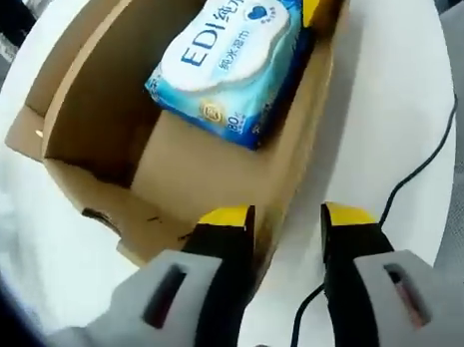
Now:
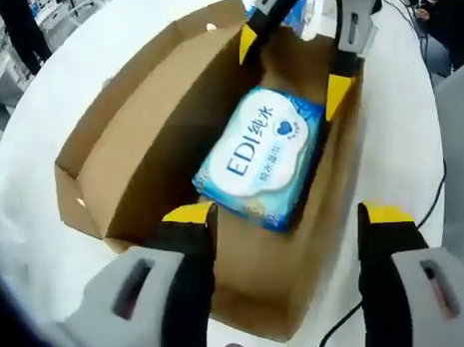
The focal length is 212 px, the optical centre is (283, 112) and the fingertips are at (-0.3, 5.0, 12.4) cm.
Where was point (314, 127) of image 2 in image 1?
[296, 17]
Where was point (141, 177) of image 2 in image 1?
[90, 90]
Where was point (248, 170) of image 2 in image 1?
[207, 58]
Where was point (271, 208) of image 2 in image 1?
[235, 108]
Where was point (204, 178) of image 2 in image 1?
[157, 79]
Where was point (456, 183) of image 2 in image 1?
out of view
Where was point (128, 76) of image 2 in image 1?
[100, 3]
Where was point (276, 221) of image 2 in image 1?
[241, 127]
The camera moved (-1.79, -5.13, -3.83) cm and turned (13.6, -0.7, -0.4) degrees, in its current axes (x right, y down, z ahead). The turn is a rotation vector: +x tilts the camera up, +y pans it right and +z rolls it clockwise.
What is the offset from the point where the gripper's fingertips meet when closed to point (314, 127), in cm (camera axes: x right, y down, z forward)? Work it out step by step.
In image 1: (296, 17)
Lens distortion: too large to triangulate
Estimated depth ~ 20.2 cm
Right of the camera = (x - centre x) * depth / focal length = (314 - 283) * 20.2 / 212 = 3.0 cm
Down from the camera = (y - centre y) * depth / focal length = (127 - 112) * 20.2 / 212 = 1.4 cm
Offset = (right, down, depth) - fingertips = (3.0, 1.4, 20.2) - (-0.3, 5.0, 12.4) = (3.3, -3.6, 7.8) cm
Would the fingertips close on that exact spot? no
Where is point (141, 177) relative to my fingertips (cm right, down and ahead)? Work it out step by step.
In image 1: (90, 90)
Lens distortion: too large to triangulate
Estimated depth ~ 13.6 cm
Right of the camera ~ -11.5 cm
Down from the camera ~ 5.2 cm
Offset = (right, down, depth) - fingertips = (-11.5, 5.2, 13.6) - (-0.3, 5.0, 12.4) = (-11.2, 0.2, 1.2) cm
Would the fingertips close on that exact spot? no
